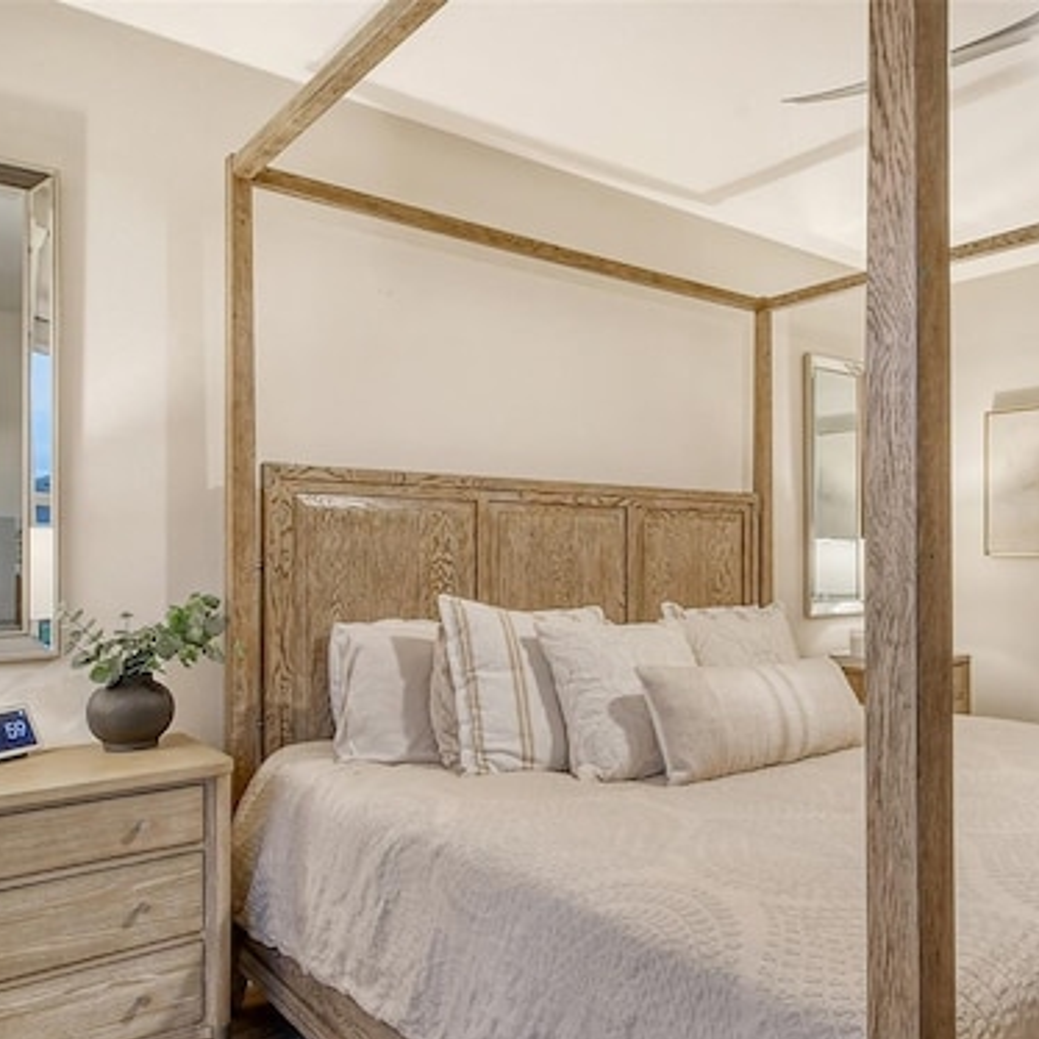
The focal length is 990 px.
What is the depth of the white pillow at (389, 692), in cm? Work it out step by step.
Endpoints: (386, 620), (386, 764)
True size ≈ 36.6 cm
Size in pixels = 764 − 620 = 144 px
Distance from the camera = focal length × true size ÷ size in pixels = 990 × 36.6 ÷ 144 = 251.6 cm
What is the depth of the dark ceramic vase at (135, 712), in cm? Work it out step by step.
Endpoints: (85, 711), (175, 711)
True size ≈ 20.8 cm
Size in pixels = 175 − 85 = 90 px
Distance from the camera = focal length × true size ÷ size in pixels = 990 × 20.8 ÷ 90 = 228.8 cm
